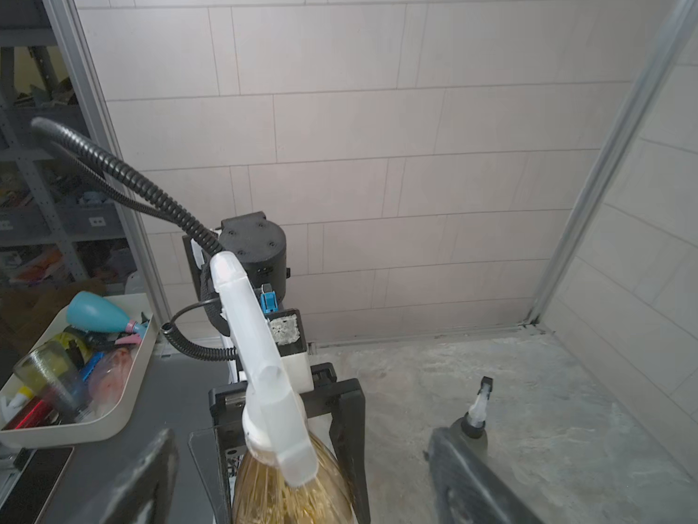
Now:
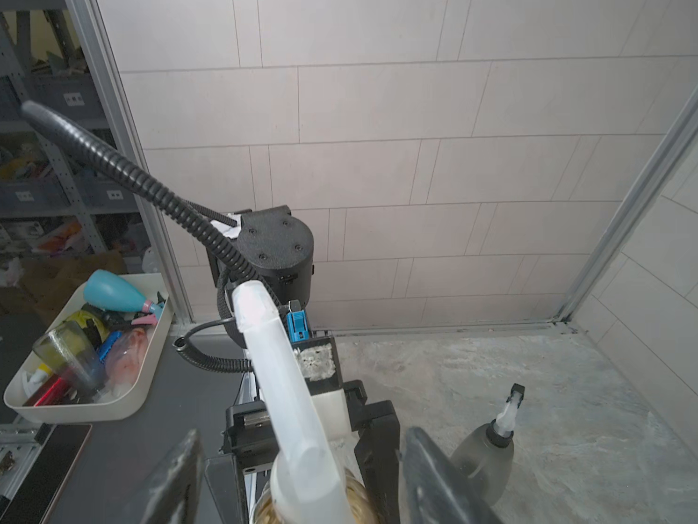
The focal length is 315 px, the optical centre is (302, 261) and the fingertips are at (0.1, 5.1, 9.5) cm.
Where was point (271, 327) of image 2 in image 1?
[240, 283]
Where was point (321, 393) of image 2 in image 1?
[287, 355]
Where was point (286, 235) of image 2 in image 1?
[261, 234]
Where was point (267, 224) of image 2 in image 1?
[245, 226]
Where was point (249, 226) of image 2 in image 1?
[229, 229]
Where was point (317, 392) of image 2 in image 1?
[283, 354]
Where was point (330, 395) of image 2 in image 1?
[295, 356]
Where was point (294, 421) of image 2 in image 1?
[258, 347]
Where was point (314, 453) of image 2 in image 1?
[272, 370]
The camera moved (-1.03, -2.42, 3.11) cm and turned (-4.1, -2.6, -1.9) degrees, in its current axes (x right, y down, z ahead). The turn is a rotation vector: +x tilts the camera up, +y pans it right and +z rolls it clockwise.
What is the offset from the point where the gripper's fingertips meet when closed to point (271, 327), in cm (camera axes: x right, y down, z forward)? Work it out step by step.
Match in image 1: (240, 283)
Lens distortion: small
With the camera's turn undone = (240, 283) rotated by (4.1, 2.6, 1.9) degrees = (255, 259)
Parallax in y = 259 - 327 = -68 px
Pixels from centre = 259 - 261 = -2 px
Depth = (focal length × move down - pixels from centre × move ahead) / parallax = (315 × (-2.42) - (-2) × 3.11) / (-68) = (-762.3 - (-6.22)) / (-68) = -756.08 / (-68) = 11.1 cm
Right of the camera = (x - centre x) × depth / focal length = (271 - 302) × 11.1 / 315 = -1.1 cm
Down from the camera = (y - centre y) × depth / focal length = (327 - 261) × 11.1 / 315 = 2.3 cm
Offset = (right, down, depth) - fingertips = (-1.1, 2.3, 11.1) - (0.1, 5.1, 9.5) = (-1.2, -2.8, 1.6) cm
Between the fingers? no
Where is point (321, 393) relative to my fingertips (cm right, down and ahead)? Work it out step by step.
Match in image 1: (287, 355)
Lens distortion: small
With the camera's turn undone = (287, 355) rotated by (4.1, 2.6, 1.9) degrees = (299, 331)
Parallax in y = 331 - 393 = -62 px
Pixels from centre = 331 - 261 = 70 px
Depth = (focal length × move down - pixels from centre × move ahead) / parallax = (315 × (-2.42) - 70 × 3.11) / (-62) = (-762.3 - 217.7) / (-62) = -980 / (-62) = 15.8 cm
Right of the camera ≈ 1.0 cm
Down from the camera ≈ 6.2 cm
Offset = (right, down, depth) - fingertips = (1.0, 6.2, 15.8) - (0.1, 5.1, 9.5) = (0.9, 1.1, 6.3) cm
Between the fingers? no
